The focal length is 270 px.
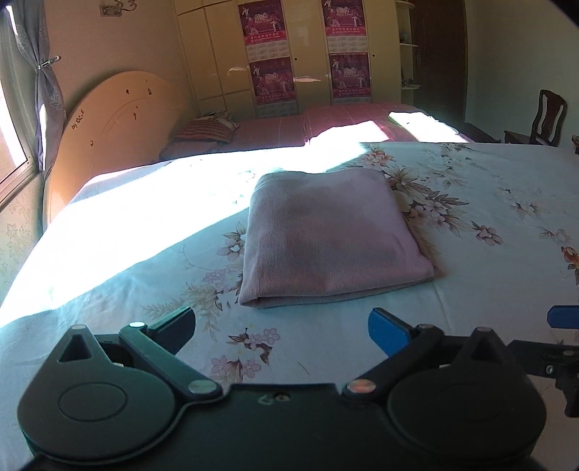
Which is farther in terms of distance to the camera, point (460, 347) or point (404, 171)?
point (404, 171)

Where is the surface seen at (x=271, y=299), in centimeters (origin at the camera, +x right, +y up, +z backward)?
(-1.4, -6.4, -32.0)

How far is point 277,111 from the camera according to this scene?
2.44 metres

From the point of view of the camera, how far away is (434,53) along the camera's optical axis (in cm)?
221.8

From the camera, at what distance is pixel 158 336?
3.98 inches

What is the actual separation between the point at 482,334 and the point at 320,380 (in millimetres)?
200

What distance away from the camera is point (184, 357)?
10.97 inches

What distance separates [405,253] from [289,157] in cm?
41.6

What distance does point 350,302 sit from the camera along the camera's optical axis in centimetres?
31.2

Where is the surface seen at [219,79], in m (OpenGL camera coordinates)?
(-0.611, 1.606, -2.193)

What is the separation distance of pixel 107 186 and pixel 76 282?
353 mm

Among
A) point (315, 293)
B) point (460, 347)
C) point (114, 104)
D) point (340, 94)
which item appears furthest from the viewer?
point (340, 94)

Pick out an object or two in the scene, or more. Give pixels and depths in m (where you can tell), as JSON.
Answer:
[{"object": "pink cover", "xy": [325, 123]}, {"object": "wooden chair", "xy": [546, 115]}, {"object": "tied curtain", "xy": [47, 83]}, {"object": "floral bedsheet", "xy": [488, 254], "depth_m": 0.319}, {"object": "rounded wooden headboard", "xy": [115, 137], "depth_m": 1.135}, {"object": "pink ribbed garment", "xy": [329, 236], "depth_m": 0.351}]

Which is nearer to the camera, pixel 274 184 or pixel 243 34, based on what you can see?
pixel 274 184

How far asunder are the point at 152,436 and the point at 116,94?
1622 mm

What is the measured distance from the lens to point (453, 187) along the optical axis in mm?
454

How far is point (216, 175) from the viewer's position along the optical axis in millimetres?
621

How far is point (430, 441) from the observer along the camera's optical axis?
0.04 m
